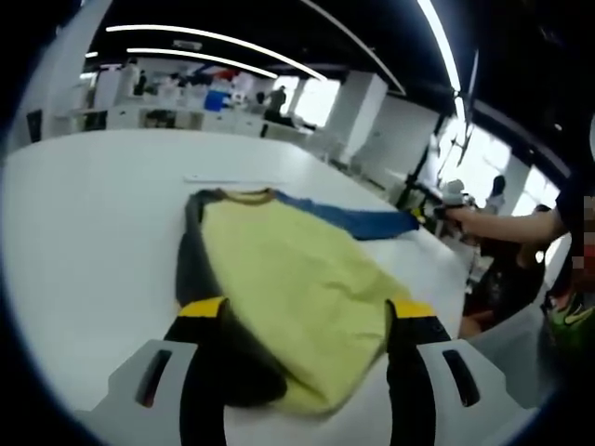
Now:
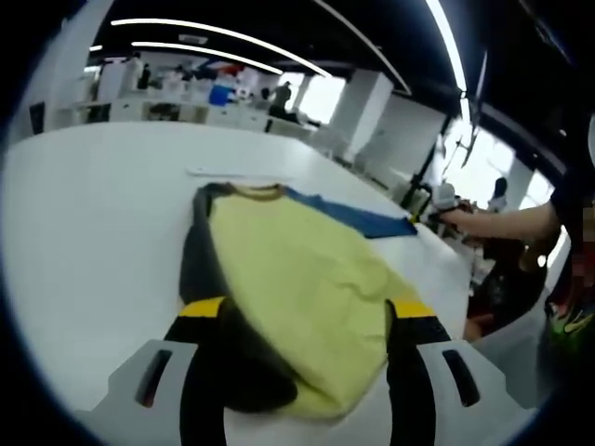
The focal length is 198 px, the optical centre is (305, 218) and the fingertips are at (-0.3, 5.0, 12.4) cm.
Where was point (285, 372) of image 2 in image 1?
[276, 369]
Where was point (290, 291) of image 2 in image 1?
[280, 292]
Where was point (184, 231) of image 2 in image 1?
[178, 237]
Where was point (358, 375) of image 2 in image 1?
[348, 372]
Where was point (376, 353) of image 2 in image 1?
[367, 351]
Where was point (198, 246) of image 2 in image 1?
[191, 251]
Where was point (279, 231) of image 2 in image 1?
[269, 235]
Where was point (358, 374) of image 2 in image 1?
[348, 372]
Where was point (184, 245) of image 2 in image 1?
[178, 250]
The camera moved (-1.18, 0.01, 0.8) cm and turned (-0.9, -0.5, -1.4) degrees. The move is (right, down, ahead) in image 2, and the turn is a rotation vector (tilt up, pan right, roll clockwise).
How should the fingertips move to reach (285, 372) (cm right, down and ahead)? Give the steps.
In image 1: (276, 369)
Lens distortion: too large to triangulate
Estimated depth: about 12.6 cm
Right of the camera: about -1.6 cm
Down from the camera: about 12.7 cm
Offset = (right, down, depth) - fingertips = (-1.6, 12.7, 12.6) - (-0.3, 5.0, 12.4) = (-1.3, 7.7, 0.2) cm
Would closing now pinch that exact spot? no
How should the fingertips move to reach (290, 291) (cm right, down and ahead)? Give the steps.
In image 1: (280, 292)
Lens distortion: small
Corrected for the turn = (280, 292) rotated by (0.9, 0.5, 1.4) degrees = (280, 288)
Shift in x = 280 - 290 = -10 px
Pixels from centre = 280 - 305 = -25 px
Depth = (focal length * move right - pixels from centre * move ahead) / shift = (198 * (-1.18) - (-25) * 0.8) / (-10) = (-233.64 - (-20)) / (-10) = -213.64 / (-10) = 21.4 cm
Right of the camera: about -1.6 cm
Down from the camera: about 8.3 cm
Offset = (right, down, depth) - fingertips = (-1.6, 8.3, 21.4) - (-0.3, 5.0, 12.4) = (-1.3, 3.3, 9.0) cm
Would closing now pinch that exact spot? no
